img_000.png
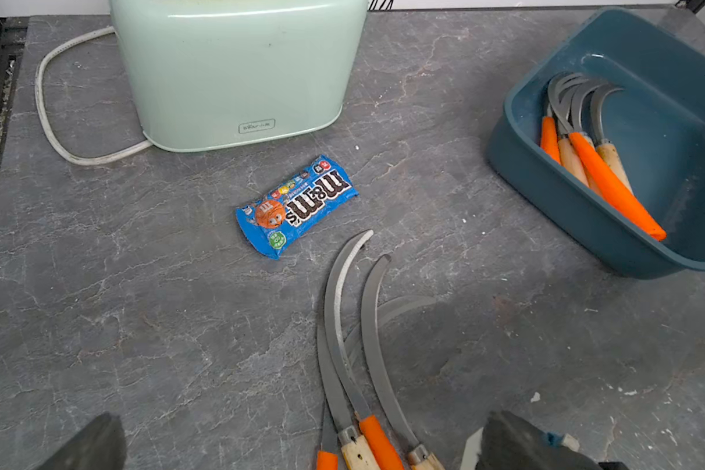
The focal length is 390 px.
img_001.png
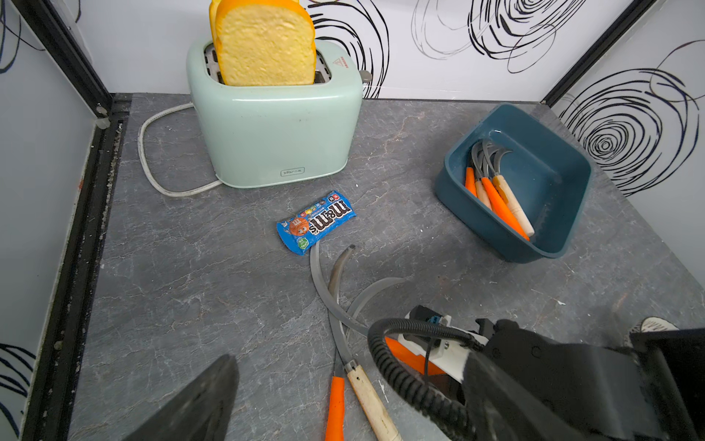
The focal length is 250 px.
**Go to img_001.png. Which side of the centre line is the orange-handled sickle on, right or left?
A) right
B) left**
A) right

